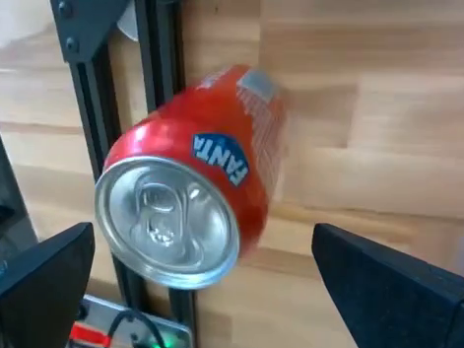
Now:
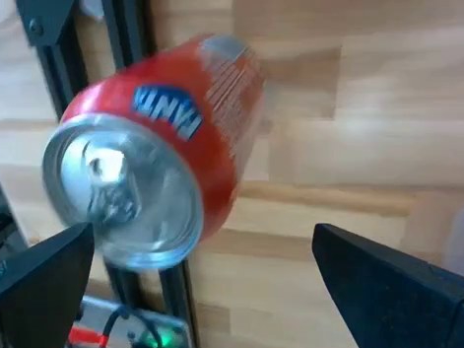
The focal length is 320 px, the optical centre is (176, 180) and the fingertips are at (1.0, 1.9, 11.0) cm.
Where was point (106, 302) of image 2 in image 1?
[113, 304]
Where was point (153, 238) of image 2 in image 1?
[189, 259]
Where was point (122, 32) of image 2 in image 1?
[154, 55]
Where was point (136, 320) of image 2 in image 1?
[140, 323]
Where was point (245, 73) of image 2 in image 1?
[276, 113]
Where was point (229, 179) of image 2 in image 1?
[261, 213]
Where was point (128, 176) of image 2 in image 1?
[174, 210]
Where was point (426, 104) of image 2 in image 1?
[432, 142]
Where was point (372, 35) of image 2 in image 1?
[386, 77]
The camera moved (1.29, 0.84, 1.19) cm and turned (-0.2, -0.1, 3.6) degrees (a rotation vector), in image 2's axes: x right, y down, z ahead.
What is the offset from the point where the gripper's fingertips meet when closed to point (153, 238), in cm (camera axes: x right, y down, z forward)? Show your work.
In image 1: (189, 259)
Lens distortion: small
With the camera's turn undone = (189, 259) rotated by (0.2, 0.1, -3.6) degrees = (194, 257)
Parallax in x = 194 - 153 = 41 px
Pixels from centre = 194 - 176 = 18 px
Depth = (focal length * move right - pixels from centre * move ahead) / parallax = (320 * 1.29 - 18 * 1.19) / 41 = (412.8 - 21.42) / 41 = 391.38 / 41 = 9.5 cm
Right of the camera = (x - centre x) * depth / focal length = (153 - 176) * 9.5 / 320 = -0.7 cm
Down from the camera = (y - centre y) * depth / focal length = (238 - 180) * 9.5 / 320 = 1.7 cm
From the fingertips = (right, down, depth) - fingertips = (-0.7, 1.7, 9.5) - (1.0, 1.9, 11.0) = (-1.7, -0.2, -1.5) cm
Is that point where the fingertips would close? yes
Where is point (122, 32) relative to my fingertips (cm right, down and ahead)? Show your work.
In image 1: (154, 55)
Lens distortion: small
With the camera's turn undone = (154, 55) rotated by (0.2, 0.1, -3.6) degrees = (147, 55)
Parallax in x = 147 - 122 = 25 px
Pixels from centre = 147 - 176 = -29 px
Depth = (focal length * move right - pixels from centre * move ahead) / parallax = (320 * 1.29 - (-29) * 1.19) / 25 = (412.8 - (-34.51)) / 25 = 447.31 / 25 = 17.9 cm
Right of the camera = (x - centre x) * depth / focal length = (122 - 176) * 17.9 / 320 = -3.0 cm
Down from the camera = (y - centre y) * depth / focal length = (32 - 180) * 17.9 / 320 = -8.3 cm
From the fingertips = (right, down, depth) - fingertips = (-3.0, -8.3, 17.9) - (1.0, 1.9, 11.0) = (-4.0, -10.2, 6.9) cm
Is that point where the fingertips would close? no
